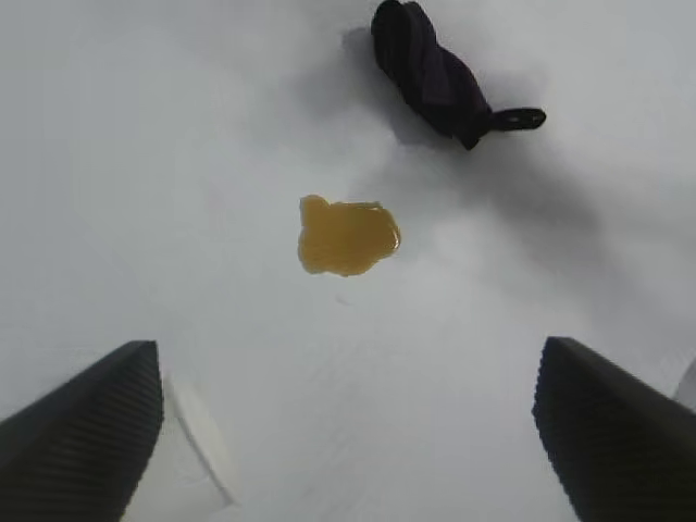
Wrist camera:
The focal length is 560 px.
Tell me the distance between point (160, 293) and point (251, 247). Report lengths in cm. About 6.1 cm.
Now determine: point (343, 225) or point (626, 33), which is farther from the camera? Point (626, 33).
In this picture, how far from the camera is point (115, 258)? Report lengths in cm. About 32.9 cm.
